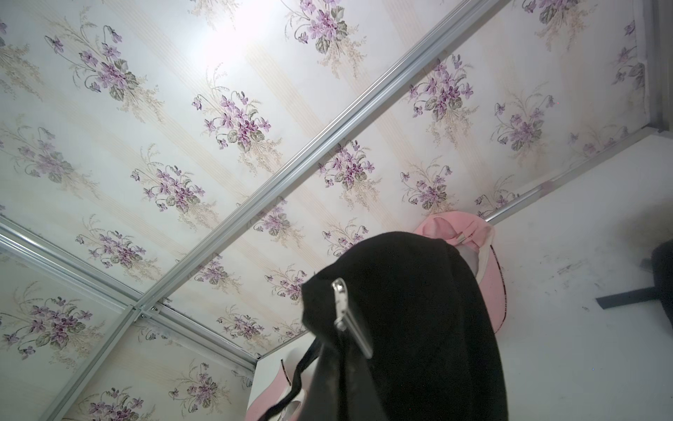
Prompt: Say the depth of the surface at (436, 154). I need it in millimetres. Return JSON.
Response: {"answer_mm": 519}

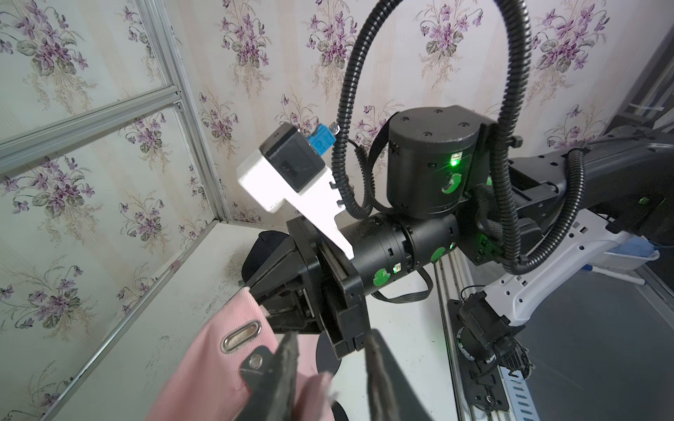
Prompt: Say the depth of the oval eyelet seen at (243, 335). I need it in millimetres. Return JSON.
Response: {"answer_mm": 150}

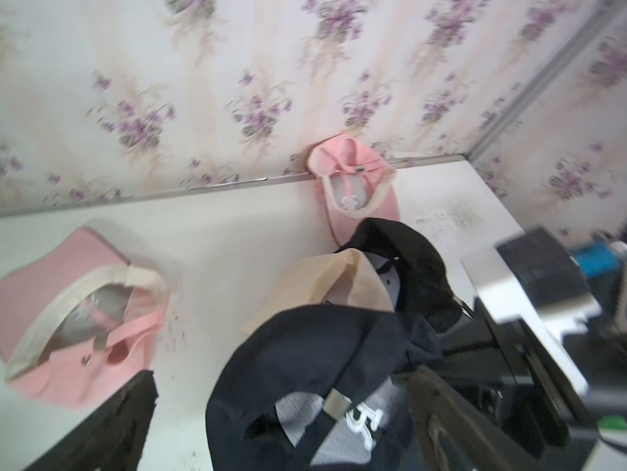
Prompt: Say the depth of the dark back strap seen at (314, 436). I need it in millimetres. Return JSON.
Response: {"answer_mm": 203}

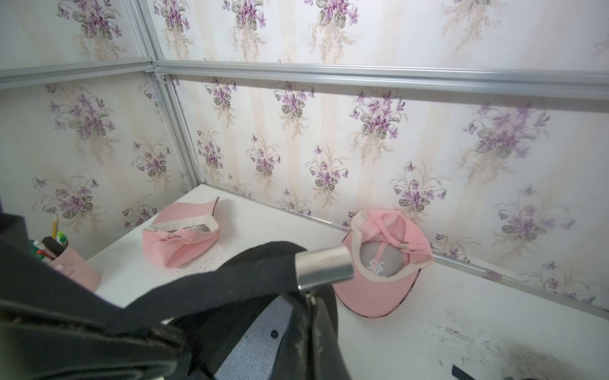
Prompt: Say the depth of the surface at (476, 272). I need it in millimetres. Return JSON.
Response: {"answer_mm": 519}

